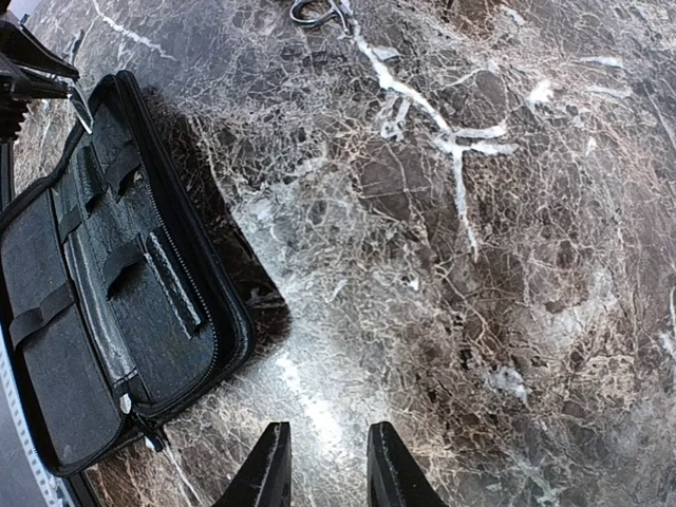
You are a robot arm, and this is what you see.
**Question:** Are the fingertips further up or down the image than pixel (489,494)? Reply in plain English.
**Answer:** The fingertips are further up in the image.

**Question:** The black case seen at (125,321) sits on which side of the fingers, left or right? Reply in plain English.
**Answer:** To reach the black case seen at (125,321), the hand has to go left.

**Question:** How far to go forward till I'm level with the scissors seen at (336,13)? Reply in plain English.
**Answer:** Ignoring sideways offset, the scissors seen at (336,13) is ahead of the fingertips along the gripper's pointing direction by 5.7 inches.

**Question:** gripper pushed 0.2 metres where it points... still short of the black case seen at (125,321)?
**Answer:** No

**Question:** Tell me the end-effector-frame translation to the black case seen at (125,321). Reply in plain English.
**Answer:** The hand-frame displacement from the fingertips to the black case seen at (125,321) is 4.6 inches to the left, 1.0 inches down and 3.4 inches forward.

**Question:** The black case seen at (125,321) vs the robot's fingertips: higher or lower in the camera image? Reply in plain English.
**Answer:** In the camera image, the black case seen at (125,321) appears higher than the robot's fingertips.

